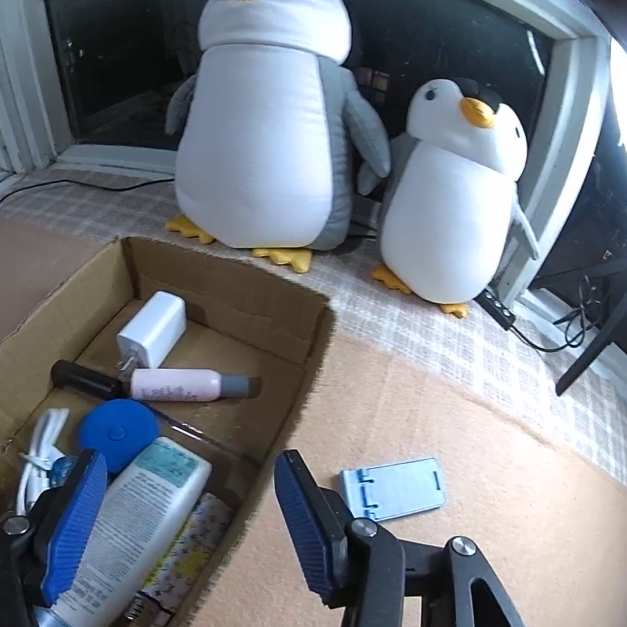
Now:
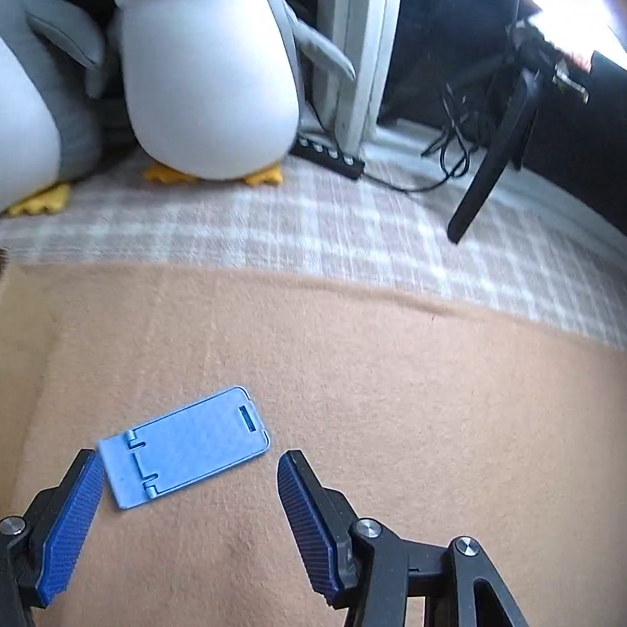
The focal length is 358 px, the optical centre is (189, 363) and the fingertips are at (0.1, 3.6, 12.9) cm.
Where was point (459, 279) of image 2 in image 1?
[557, 423]
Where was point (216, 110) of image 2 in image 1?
[456, 255]
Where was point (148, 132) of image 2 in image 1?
[394, 244]
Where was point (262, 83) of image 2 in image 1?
[487, 247]
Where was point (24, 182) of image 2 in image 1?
[285, 236]
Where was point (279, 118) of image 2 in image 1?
[484, 274]
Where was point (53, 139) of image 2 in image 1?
[324, 214]
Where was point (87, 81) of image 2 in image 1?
[362, 178]
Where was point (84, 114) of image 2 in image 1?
[349, 204]
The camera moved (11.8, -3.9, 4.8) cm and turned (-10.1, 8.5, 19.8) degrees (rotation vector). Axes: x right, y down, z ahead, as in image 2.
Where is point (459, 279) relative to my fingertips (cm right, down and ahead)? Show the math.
Match in image 1: (557, 423)
Lens distortion: too large to triangulate
Depth by eye: about 19.5 cm
Right of the camera: about 19.1 cm
Down from the camera: about -6.0 cm
Offset = (right, down, depth) - fingertips = (19.1, -6.0, 19.5) - (0.1, 3.6, 12.9) = (19.0, -9.6, 6.6) cm
Between the fingers? no
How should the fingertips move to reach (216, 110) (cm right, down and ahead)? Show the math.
Match in image 1: (456, 255)
Lens distortion: too large to triangulate
Depth by eye: about 17.7 cm
Right of the camera: about 1.6 cm
Down from the camera: about -15.4 cm
Offset = (right, down, depth) - fingertips = (1.6, -15.4, 17.7) - (0.1, 3.6, 12.9) = (1.5, -19.0, 4.8) cm
Between the fingers? no
